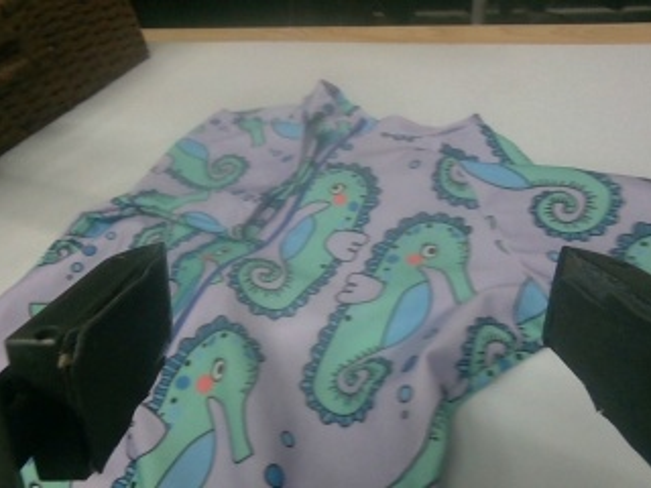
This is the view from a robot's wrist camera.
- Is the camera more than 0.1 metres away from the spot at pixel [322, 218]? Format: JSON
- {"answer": true}
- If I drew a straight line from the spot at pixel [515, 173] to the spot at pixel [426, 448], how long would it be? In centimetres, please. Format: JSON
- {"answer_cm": 15.0}
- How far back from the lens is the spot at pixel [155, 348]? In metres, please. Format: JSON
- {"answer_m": 0.083}
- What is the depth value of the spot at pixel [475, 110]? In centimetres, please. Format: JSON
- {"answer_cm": 33.2}
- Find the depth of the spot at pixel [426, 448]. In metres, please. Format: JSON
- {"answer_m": 0.147}
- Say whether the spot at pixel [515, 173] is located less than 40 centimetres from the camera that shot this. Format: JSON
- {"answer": true}
